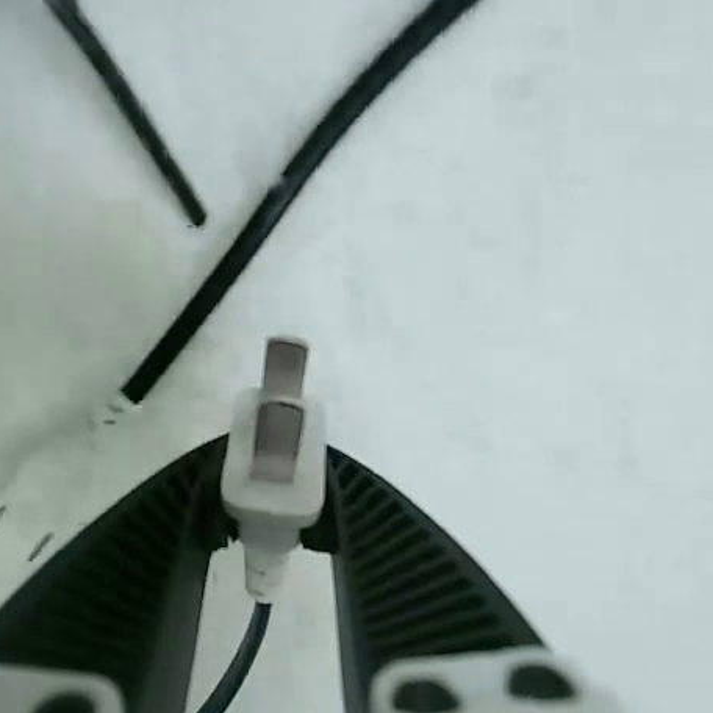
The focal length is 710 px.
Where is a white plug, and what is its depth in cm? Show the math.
Location: (277, 446)
Edges: (224, 467), (324, 471)
Span in pixels = sqrt((324 - 224)^2 + (471 - 467)^2) = 100 px
True span ≈ 1.7 cm
Distance = focal length * true span / span in pixels = 710 * 1.7 / 100 = 12.1 cm
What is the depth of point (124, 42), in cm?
13.6
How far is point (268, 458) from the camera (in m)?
0.118
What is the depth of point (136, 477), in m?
0.178
